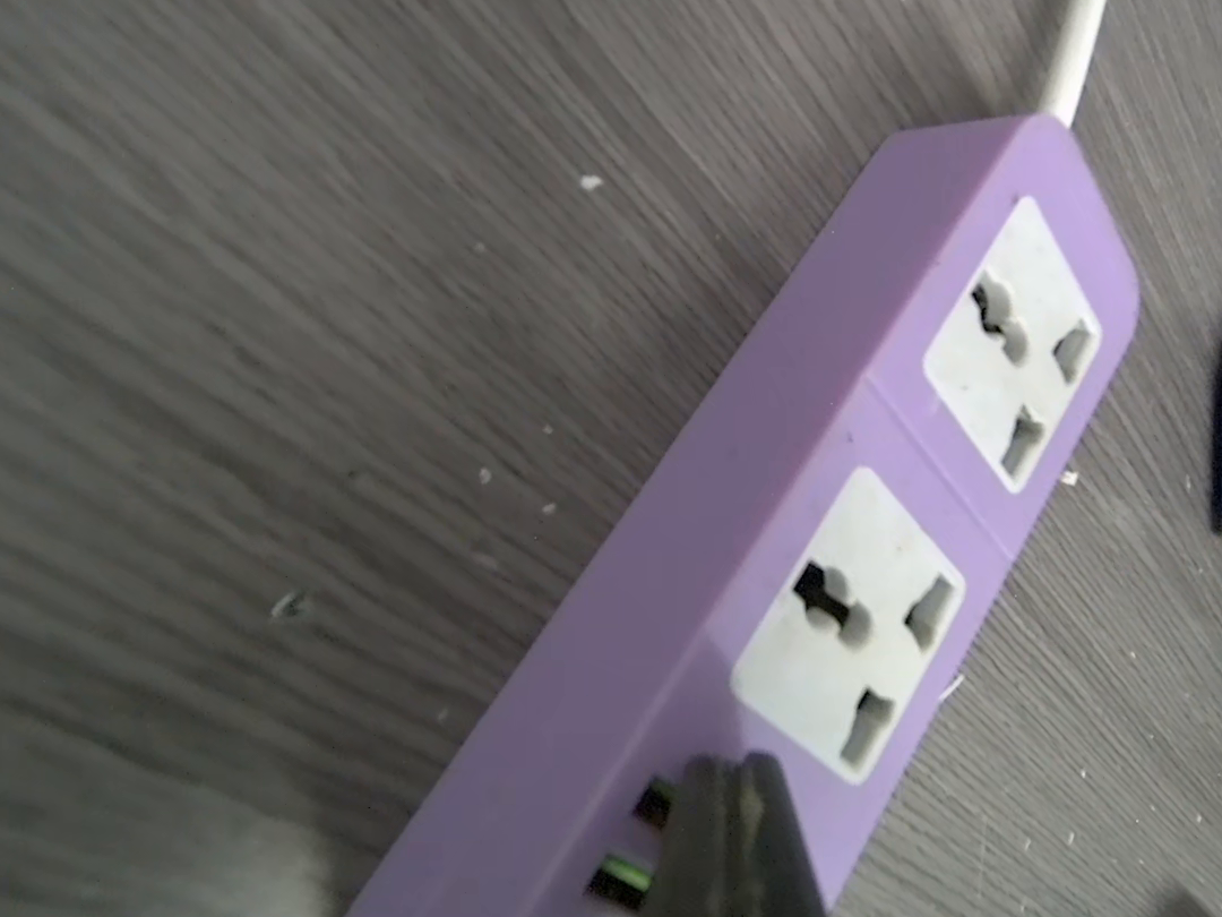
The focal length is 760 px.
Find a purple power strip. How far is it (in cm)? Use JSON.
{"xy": [618, 701], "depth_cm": 8.8}
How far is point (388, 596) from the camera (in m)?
0.099
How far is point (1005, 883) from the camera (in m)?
0.188
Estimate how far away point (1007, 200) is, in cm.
10.6
